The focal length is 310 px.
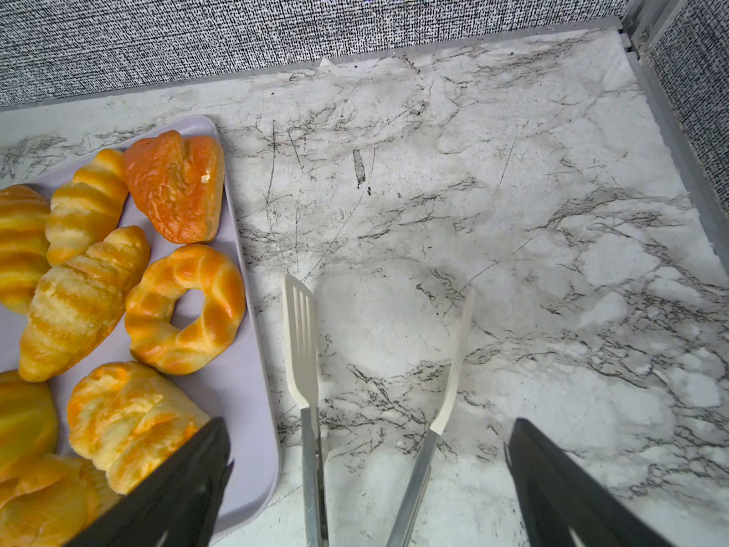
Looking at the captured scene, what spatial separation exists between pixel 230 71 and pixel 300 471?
459 millimetres

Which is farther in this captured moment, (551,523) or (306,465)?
(306,465)

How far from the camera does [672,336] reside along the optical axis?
0.730ft

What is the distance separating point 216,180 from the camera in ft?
0.98

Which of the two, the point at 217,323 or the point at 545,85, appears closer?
the point at 217,323

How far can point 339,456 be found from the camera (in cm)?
23.1

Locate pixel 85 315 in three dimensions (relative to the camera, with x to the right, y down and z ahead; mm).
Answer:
(-236, 33, 266)

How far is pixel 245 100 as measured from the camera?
14.52 inches

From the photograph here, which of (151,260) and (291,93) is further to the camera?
(291,93)

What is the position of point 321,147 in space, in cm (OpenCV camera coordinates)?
(-4.6, -12.7, 32.8)

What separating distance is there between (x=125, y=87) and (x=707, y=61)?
0.70 metres

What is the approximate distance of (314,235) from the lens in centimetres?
29.4

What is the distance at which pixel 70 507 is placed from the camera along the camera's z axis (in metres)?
0.21

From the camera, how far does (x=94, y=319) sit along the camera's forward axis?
0.27m

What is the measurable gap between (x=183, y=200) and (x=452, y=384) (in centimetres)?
27.8

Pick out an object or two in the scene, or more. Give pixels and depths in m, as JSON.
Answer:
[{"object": "tray", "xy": [239, 379], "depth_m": 0.257}]

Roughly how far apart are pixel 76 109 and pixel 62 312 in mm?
309

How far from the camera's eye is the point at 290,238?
0.30 metres
